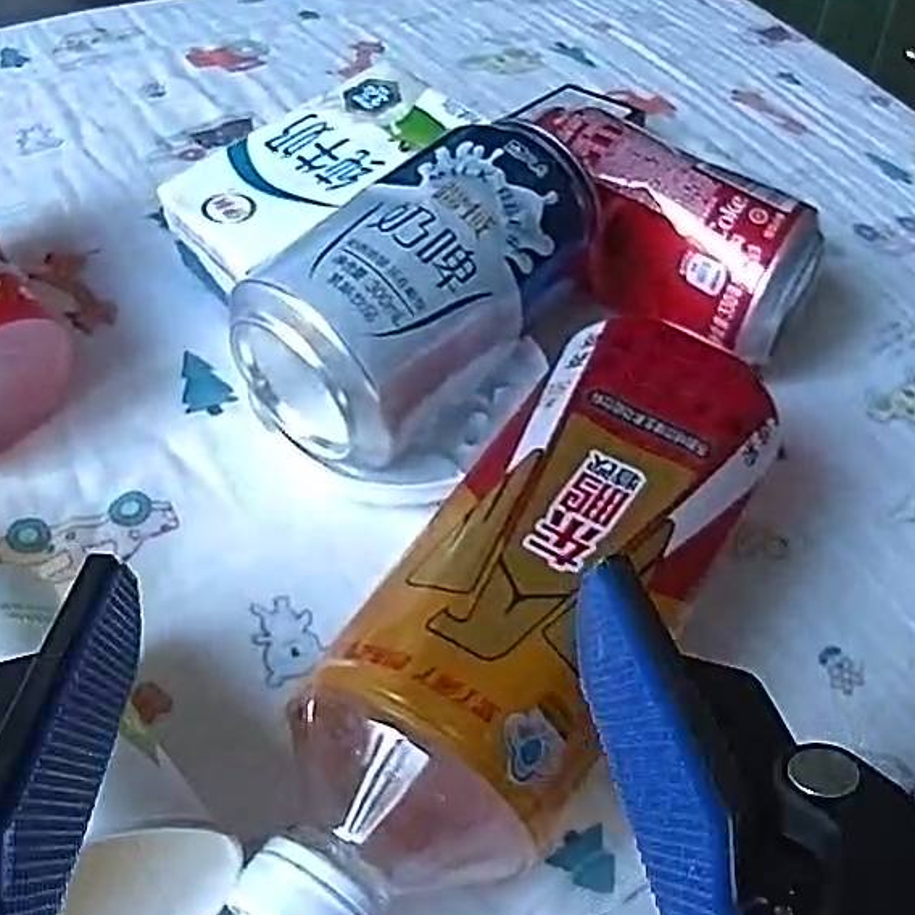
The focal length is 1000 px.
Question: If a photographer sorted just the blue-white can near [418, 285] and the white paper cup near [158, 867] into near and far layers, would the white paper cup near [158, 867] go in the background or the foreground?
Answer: The foreground

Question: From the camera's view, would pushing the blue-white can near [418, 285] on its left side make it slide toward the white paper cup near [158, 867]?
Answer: No

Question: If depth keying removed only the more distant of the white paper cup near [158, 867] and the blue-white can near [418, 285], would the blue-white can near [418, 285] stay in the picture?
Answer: No

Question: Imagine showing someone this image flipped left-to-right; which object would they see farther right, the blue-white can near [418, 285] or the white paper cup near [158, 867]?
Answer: The white paper cup

